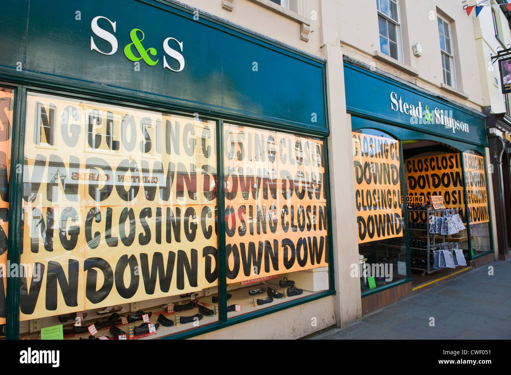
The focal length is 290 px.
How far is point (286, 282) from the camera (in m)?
4.848
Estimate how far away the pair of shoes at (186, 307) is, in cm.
395.1
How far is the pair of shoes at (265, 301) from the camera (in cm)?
429.3
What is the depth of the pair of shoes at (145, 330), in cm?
329.9
